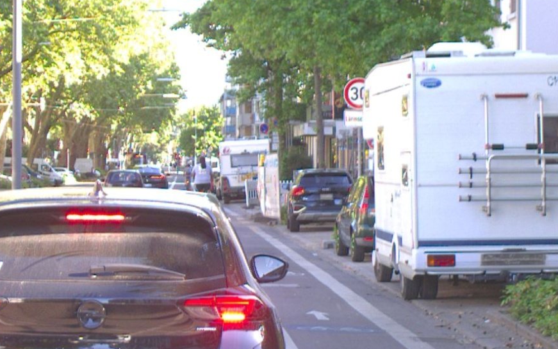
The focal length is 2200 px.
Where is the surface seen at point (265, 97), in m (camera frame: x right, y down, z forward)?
(-0.48, -2.77, 79.88)

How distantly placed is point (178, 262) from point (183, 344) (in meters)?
0.43

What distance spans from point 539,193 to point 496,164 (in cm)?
56

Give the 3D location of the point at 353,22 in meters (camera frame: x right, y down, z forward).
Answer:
(1.42, -2.86, 41.63)

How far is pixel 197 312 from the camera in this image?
899 centimetres

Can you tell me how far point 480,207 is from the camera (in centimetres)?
2419

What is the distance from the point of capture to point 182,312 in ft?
29.5

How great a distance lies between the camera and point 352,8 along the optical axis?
41925mm

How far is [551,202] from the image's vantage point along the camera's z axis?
24.3m

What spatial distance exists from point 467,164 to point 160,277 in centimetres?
1549

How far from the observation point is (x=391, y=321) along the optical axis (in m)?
24.1

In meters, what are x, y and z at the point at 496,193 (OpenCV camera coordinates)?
(2.36, 0.20, 24.04)

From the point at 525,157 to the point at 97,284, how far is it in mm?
15598

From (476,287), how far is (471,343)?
17.5 ft

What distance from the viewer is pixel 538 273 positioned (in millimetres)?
24358

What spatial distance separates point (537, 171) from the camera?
24.4 meters

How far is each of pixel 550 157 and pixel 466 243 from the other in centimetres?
132

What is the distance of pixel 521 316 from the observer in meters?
24.6
